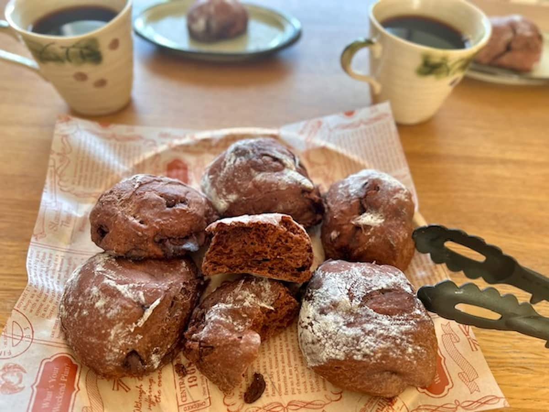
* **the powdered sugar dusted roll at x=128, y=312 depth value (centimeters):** 40.7
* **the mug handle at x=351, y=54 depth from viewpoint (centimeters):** 55.4
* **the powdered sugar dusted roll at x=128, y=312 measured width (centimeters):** 8.4
